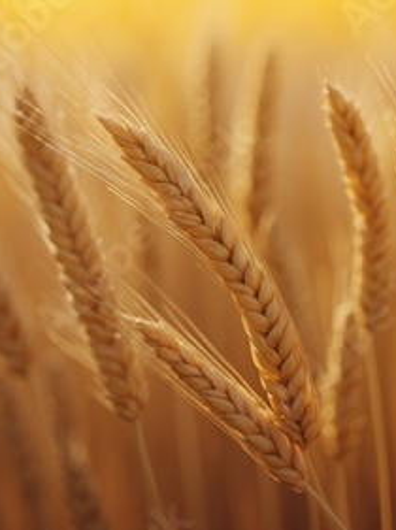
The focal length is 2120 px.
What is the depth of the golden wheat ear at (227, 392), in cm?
63.3
